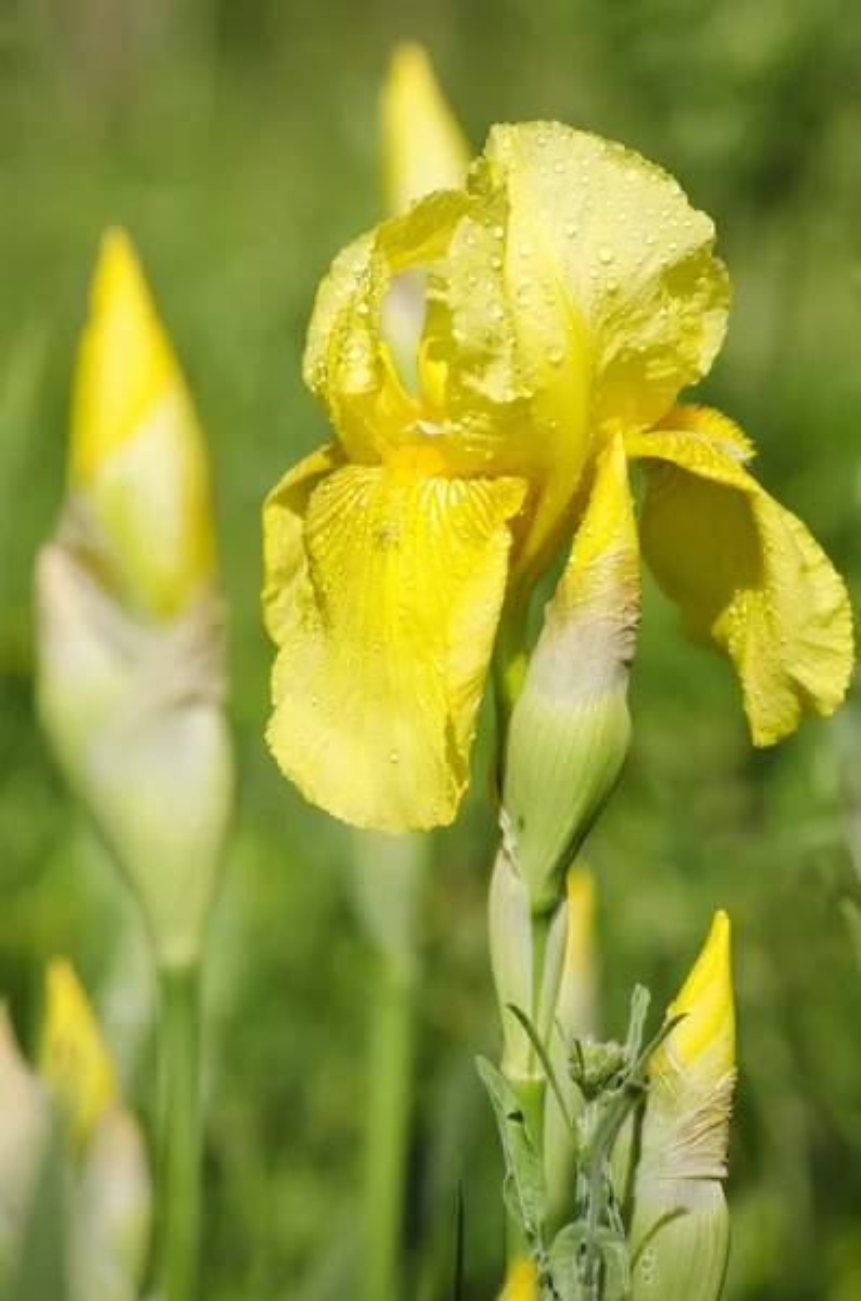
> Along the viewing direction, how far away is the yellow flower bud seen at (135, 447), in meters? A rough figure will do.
~0.49 m.
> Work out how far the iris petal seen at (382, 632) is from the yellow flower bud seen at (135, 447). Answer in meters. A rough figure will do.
~0.10 m.
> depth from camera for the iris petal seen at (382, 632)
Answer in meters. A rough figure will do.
~0.41 m.
